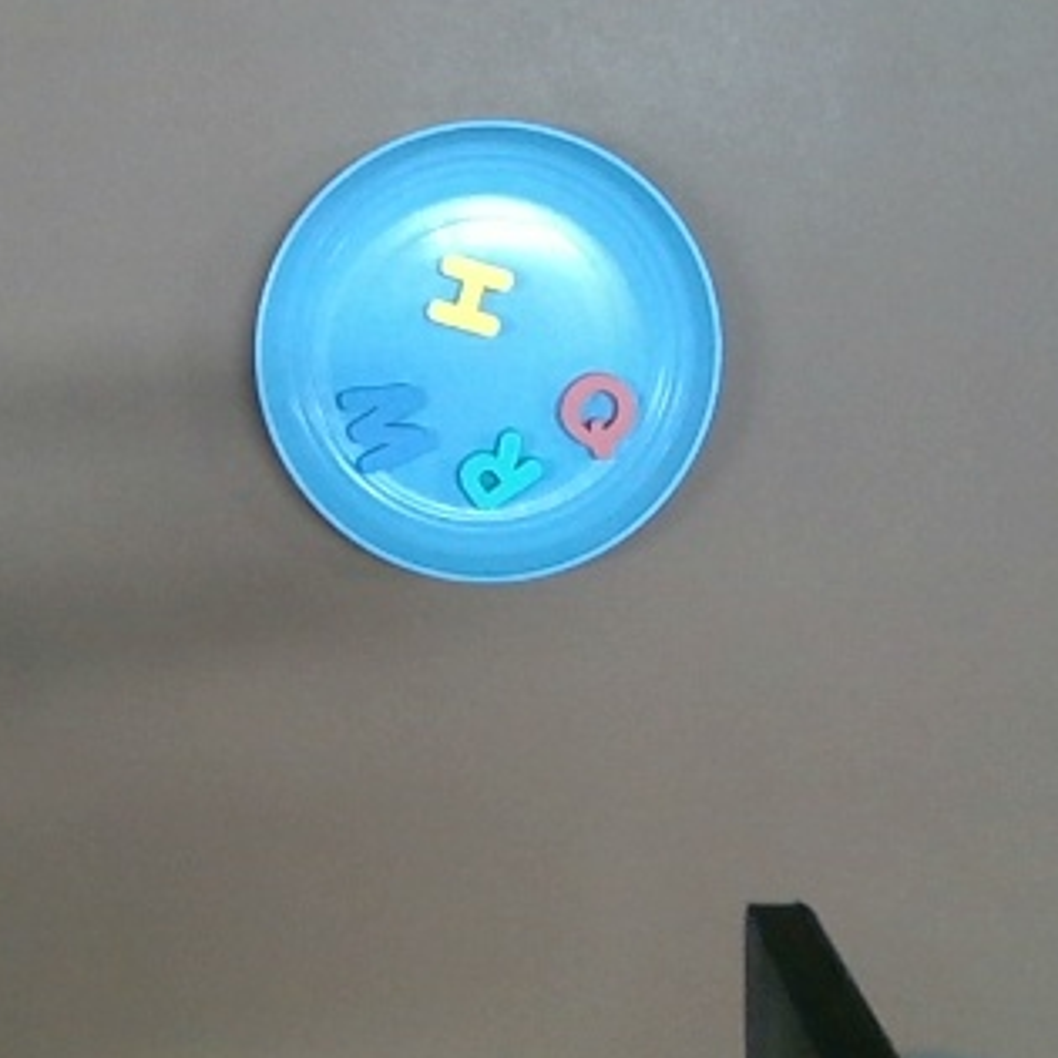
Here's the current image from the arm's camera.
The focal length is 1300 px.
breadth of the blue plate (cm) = 19.7
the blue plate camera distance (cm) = 56.6
